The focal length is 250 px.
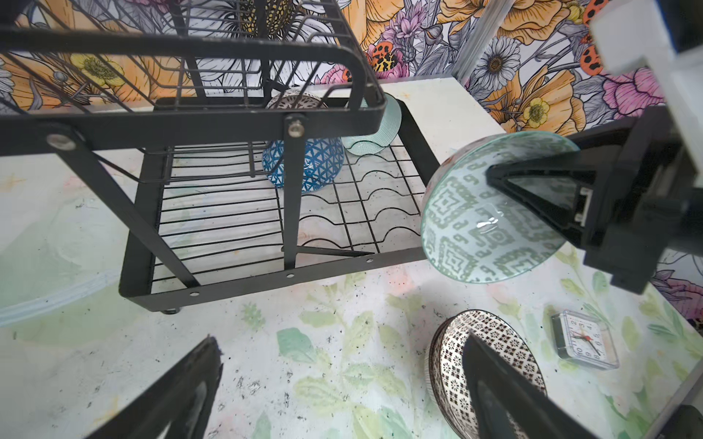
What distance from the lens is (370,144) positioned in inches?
18.11

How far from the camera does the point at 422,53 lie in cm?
65.0

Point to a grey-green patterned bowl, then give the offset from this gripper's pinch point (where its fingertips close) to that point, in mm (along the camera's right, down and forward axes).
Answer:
(468,228), offset (119, -36, 138)

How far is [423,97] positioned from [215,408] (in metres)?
0.68

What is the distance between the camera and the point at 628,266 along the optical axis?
14.3 cm

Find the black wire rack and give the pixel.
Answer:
[266,273]

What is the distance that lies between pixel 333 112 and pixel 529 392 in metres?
0.12

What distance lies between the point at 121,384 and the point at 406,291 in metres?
0.33

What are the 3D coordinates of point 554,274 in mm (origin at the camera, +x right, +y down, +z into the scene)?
(355, 99, 414)

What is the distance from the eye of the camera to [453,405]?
0.22 metres

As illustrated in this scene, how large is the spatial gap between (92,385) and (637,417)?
0.64m

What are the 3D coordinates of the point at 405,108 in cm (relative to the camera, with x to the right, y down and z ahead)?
(11.7, -18.1, 46.4)

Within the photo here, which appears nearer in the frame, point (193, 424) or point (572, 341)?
point (193, 424)

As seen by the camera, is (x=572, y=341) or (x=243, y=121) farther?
(x=572, y=341)

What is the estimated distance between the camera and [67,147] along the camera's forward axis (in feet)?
0.34

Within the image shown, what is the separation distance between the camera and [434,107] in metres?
0.61

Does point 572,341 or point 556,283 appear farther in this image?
point 556,283

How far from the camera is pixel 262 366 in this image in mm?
275

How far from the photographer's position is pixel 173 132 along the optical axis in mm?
115
